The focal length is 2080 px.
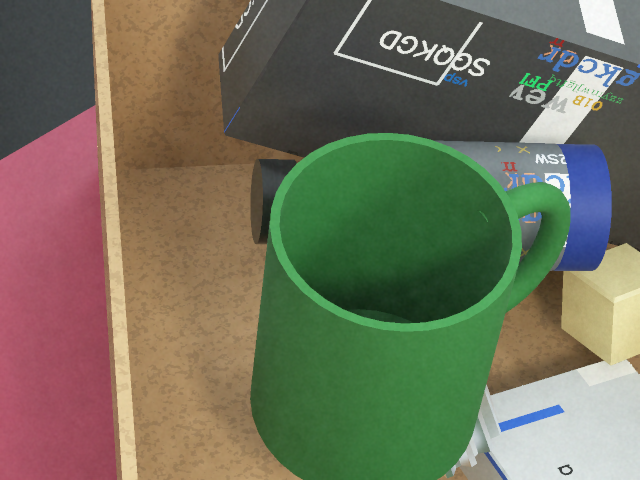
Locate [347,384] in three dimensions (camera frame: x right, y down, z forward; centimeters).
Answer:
(0.9, 4.5, 64.8)

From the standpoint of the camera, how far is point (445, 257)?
2.310ft

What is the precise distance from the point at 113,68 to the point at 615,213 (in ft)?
0.728

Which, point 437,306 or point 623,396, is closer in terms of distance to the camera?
point 437,306

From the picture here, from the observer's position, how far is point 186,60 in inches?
34.54

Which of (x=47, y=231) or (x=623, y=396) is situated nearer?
(x=623, y=396)

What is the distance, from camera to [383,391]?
0.648 metres

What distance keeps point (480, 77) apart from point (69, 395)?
20.4cm

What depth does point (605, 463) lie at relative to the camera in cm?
74.6

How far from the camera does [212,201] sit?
896 millimetres

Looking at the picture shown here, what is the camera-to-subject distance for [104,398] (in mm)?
805

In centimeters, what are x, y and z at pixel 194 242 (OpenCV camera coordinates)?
(-5.3, 0.1, 87.4)

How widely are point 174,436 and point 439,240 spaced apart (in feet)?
0.487

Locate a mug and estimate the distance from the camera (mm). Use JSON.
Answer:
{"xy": [393, 265], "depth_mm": 720}

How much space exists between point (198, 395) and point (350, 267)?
11.3 centimetres

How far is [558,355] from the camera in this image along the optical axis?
828mm

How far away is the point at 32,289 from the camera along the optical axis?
85.3 centimetres

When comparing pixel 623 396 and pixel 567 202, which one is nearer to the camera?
pixel 567 202
